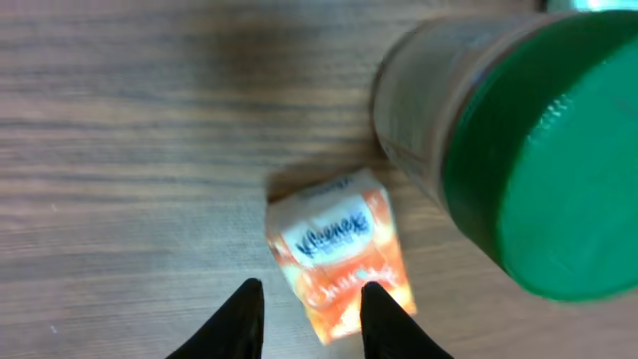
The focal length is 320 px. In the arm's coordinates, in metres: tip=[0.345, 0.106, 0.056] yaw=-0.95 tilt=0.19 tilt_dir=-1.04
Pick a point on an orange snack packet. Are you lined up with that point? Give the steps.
Orange snack packet: pixel (331, 232)
Where the gripper would land: (298, 226)
Error right in the image ≈ 0.012 m
Error up in the image ≈ -0.002 m
Image right, in the arm's axes = (cos(yaw), sin(yaw)) = (cos(-0.95), sin(-0.95)) = (0.582, -0.813)
Image up, in the arm's axes = (-sin(yaw), cos(yaw)) = (0.813, 0.582)
Move = error right * image right + error up * image up = 0.012 * (0.582, -0.813) + (-0.002) * (0.813, 0.582) = (0.005, -0.011) m
Goal = tip + move = (0.345, 0.106) + (0.005, -0.011) = (0.350, 0.095) m
Length of the move = sqrt(0.005^2 + (-0.011)^2) = 0.012 m
Lined up (within 0.02 m)? 0.012 < 0.02, so yes
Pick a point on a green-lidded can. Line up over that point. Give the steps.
Green-lidded can: pixel (505, 105)
Where the gripper would land: (298, 226)
Error right in the image ≈ 0.039 m
Error up in the image ≈ 0.057 m
Image right, in the arm's axes = (cos(yaw), sin(yaw)) = (cos(-0.95), sin(-0.95)) = (0.582, -0.813)
Image up, in the arm's axes = (-sin(yaw), cos(yaw)) = (0.813, 0.582)
Move = error right * image right + error up * image up = 0.039 * (0.582, -0.813) + 0.057 * (0.813, 0.582) = (0.069, 0.001) m
Goal = tip + move = (0.345, 0.106) + (0.069, 0.001) = (0.414, 0.107) m
Length of the move = sqrt(0.069^2 + 0.001^2) = 0.069 m
Already lined up (within 0.02 m)? 0.069 >= 0.02, so no
